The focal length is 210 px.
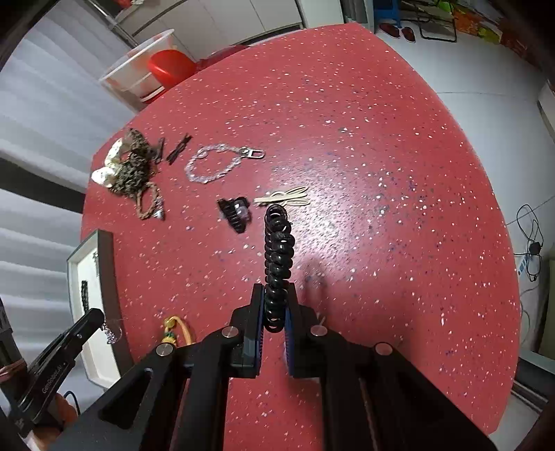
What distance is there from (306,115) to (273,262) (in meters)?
0.21

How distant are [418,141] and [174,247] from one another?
32.6 centimetres

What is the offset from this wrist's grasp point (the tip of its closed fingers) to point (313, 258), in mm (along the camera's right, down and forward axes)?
(39, -16, 72)

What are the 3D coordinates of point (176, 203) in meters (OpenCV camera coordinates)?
(-0.130, -0.046, 0.270)

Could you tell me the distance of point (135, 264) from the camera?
280 mm

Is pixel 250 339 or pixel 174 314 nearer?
pixel 250 339

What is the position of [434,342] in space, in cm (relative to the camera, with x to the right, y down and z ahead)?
(16.1, 10.4, 14.5)

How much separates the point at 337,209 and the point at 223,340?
6.63 inches

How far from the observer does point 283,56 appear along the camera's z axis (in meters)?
0.27

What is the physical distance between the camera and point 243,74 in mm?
288

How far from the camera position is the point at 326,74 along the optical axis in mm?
237

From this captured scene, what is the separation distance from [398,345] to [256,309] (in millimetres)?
161

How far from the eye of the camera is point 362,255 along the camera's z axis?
0.19 metres

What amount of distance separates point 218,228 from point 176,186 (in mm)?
104

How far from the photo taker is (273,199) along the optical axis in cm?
22.0

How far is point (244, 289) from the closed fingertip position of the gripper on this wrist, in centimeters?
9.5

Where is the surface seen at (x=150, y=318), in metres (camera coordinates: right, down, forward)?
(-0.173, 0.116, 0.254)

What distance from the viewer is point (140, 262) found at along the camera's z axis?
27.7 centimetres

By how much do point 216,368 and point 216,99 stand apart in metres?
0.36

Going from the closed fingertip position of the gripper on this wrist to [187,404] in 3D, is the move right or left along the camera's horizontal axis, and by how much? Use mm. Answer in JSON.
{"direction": "left", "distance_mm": 23}

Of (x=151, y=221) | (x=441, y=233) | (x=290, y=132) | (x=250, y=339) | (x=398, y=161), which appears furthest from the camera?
(x=151, y=221)

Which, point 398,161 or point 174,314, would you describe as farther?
point 174,314

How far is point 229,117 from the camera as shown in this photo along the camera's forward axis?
0.27m

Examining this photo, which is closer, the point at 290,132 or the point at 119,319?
the point at 290,132

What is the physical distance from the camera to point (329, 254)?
197mm

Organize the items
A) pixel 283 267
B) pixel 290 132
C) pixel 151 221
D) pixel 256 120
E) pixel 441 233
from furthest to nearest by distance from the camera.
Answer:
1. pixel 151 221
2. pixel 256 120
3. pixel 290 132
4. pixel 441 233
5. pixel 283 267

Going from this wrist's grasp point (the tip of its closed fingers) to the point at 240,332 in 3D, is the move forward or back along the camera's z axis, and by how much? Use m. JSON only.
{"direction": "back", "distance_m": 0.053}
